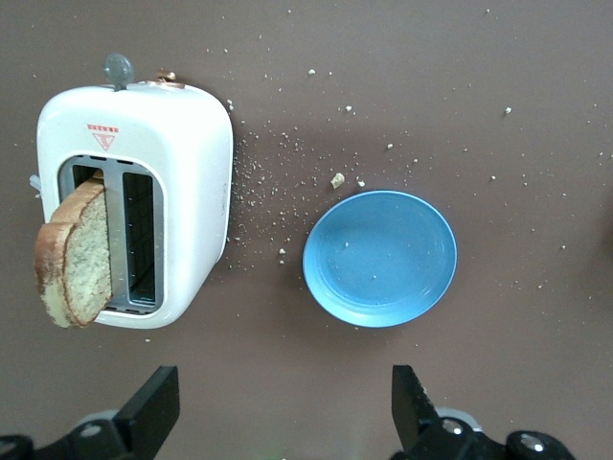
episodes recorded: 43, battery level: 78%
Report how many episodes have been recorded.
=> 43 episodes
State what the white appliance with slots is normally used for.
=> It is used for toasting slices of bread.
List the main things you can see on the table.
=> toaster, bread slice, plate, crumbs
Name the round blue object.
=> a plate
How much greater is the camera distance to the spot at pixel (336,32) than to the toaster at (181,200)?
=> Approx. 87 mm.
